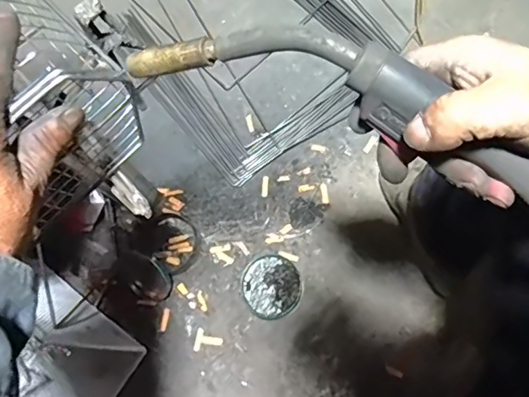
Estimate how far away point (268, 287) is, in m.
0.763
